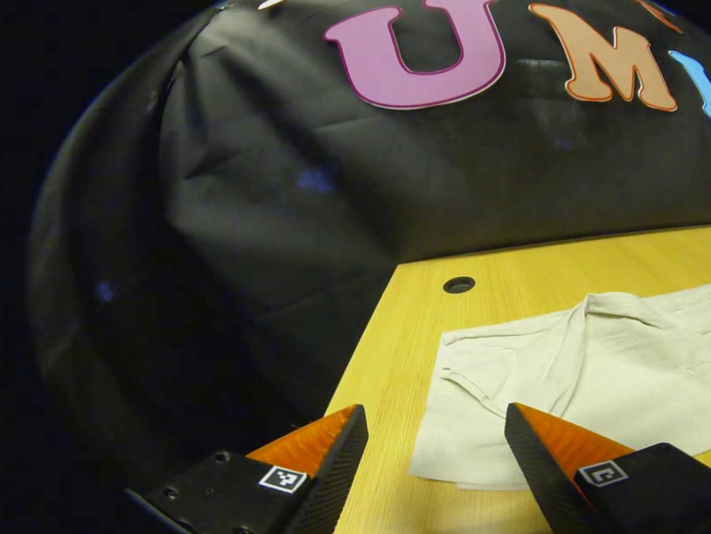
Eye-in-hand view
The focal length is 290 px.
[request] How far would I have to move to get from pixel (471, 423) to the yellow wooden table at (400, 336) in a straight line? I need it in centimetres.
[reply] 18.8 centimetres
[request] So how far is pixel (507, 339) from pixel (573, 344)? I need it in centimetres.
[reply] 8.0 centimetres
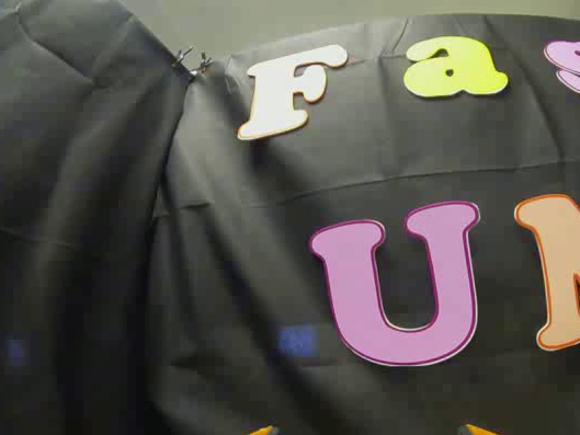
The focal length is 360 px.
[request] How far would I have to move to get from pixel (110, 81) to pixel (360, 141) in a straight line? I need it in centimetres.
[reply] 65.5 centimetres
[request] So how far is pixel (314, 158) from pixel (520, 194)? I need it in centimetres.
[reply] 40.9 centimetres
